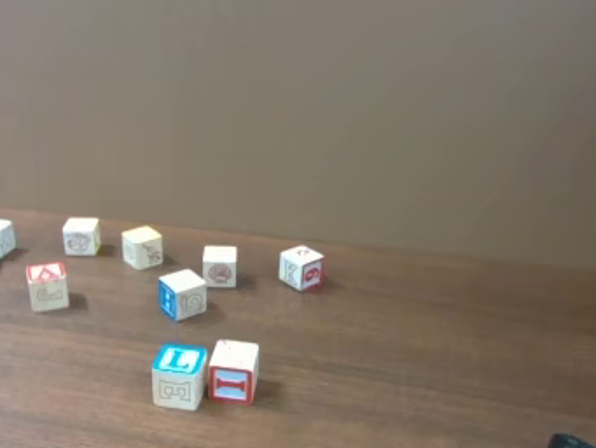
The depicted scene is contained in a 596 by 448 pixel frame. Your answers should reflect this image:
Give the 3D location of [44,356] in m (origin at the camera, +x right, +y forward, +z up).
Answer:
(-0.190, 0.409, -0.099)

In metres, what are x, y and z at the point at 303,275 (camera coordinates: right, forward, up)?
(0.004, 0.525, -0.048)

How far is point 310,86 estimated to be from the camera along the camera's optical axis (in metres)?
0.576

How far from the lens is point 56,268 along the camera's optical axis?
474 mm

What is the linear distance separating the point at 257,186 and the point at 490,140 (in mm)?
242

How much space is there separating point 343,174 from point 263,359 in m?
0.248

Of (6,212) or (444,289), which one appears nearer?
(444,289)

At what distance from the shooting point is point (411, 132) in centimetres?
58.1

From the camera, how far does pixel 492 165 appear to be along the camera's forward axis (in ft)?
1.919

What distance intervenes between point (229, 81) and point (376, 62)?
0.483 feet

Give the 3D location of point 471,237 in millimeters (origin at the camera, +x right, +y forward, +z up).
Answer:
(184, 618, -15)

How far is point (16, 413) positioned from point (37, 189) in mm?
368

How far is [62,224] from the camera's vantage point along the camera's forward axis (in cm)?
63.0

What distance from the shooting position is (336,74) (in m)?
0.568

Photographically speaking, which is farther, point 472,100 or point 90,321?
point 472,100

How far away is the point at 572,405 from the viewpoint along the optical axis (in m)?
0.408

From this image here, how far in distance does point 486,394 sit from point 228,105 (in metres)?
0.370

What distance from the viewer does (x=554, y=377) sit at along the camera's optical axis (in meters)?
0.437

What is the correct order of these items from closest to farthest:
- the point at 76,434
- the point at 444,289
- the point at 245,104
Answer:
the point at 76,434
the point at 444,289
the point at 245,104

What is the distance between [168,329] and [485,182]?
35.1cm

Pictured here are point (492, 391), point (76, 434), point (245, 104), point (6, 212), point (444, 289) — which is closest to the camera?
point (76, 434)

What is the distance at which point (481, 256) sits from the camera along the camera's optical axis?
62.4cm
